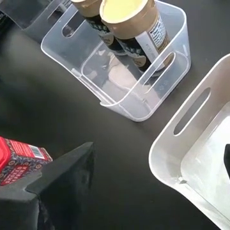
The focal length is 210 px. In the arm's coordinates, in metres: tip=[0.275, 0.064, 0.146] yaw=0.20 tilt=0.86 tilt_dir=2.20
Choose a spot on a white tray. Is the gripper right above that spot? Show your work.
White tray: pixel (172, 136)
Where the gripper would land: (208, 180)
Gap right in the image ≈ -0.020 m
Gap up in the image ≈ 0.037 m
Image right, in the arm's axes = (cos(yaw), sin(yaw)) = (cos(0.20), sin(0.20)) = (0.980, 0.199)
Image up, in the arm's axes = (-sin(yaw), cos(yaw)) = (-0.199, 0.980)
Move = gap right × image right + gap up × image up = -0.020 × (0.980, 0.199) + 0.037 × (-0.199, 0.980) = (-0.027, 0.032) m
Goal = tip + move = (0.275, 0.064) + (-0.027, 0.032) = (0.248, 0.096) m
Length of the move = √((-0.027)² + 0.032²) = 0.042 m
Lined up (within 0.02 m)? 0.042 ≥ 0.02, so no
